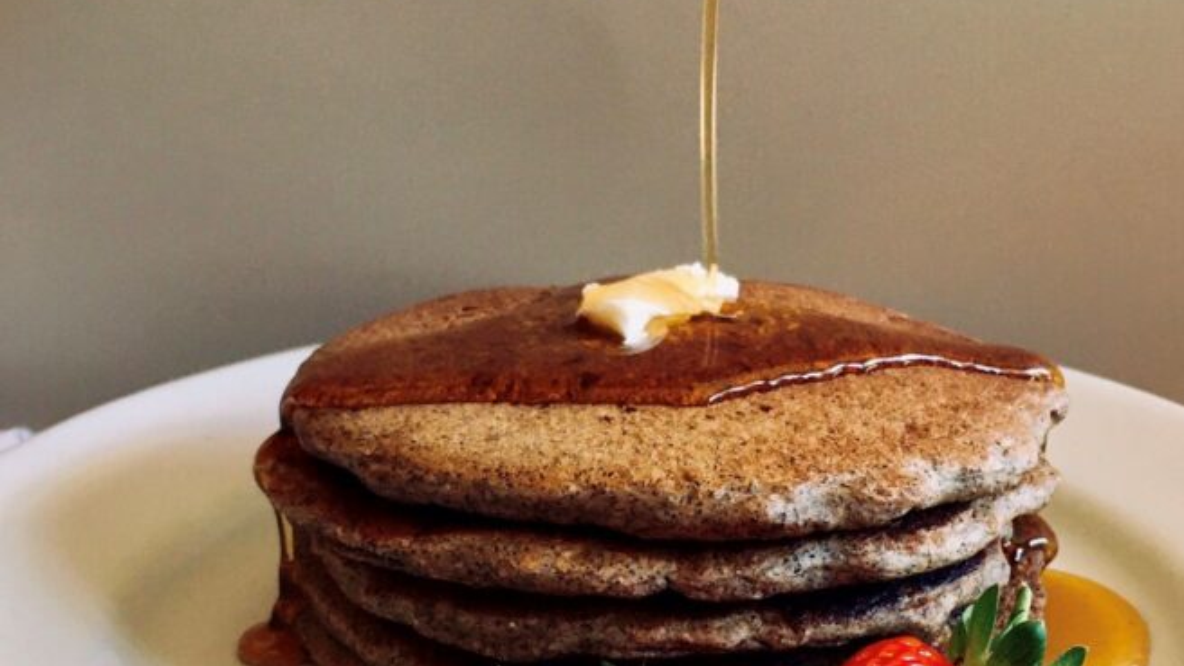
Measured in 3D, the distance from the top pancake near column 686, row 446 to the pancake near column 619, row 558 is 2cm.
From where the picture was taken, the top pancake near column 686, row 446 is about 35cm away.
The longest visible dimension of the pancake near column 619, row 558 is 11cm.
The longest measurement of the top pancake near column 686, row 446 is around 11cm.
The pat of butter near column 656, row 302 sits 39cm from the camera.
